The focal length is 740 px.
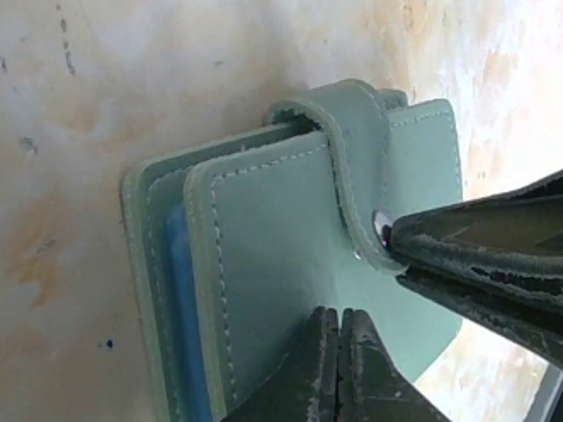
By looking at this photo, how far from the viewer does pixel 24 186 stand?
0.109 metres

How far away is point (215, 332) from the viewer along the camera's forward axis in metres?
0.121

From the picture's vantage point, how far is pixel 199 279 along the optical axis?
12.1 cm

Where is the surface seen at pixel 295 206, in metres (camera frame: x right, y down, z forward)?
(0.003, -0.001, 0.138)

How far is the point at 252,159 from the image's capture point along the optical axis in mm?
128

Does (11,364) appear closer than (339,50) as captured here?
Yes

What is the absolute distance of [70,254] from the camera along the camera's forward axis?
116 millimetres

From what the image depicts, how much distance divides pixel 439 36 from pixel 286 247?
0.119 meters

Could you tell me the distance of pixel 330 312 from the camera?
0.453 ft

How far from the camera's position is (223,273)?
4.79 inches

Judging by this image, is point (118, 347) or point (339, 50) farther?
point (339, 50)

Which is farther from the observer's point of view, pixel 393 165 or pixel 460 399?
pixel 460 399

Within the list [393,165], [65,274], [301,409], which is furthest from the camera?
[393,165]

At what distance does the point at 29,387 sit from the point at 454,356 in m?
0.178

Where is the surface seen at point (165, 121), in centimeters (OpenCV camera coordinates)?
(-2.0, -1.6, 13.1)

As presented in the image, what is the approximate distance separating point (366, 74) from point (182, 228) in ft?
0.283

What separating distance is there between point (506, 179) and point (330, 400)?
218 millimetres

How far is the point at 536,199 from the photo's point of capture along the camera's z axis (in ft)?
0.496

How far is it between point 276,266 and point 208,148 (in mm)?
25

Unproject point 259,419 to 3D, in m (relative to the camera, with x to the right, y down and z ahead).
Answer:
(-0.002, 0.025, 0.087)

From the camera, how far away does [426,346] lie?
193mm

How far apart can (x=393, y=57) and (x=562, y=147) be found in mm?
195

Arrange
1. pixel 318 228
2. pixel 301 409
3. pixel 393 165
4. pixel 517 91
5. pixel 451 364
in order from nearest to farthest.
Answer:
pixel 301 409
pixel 318 228
pixel 393 165
pixel 451 364
pixel 517 91
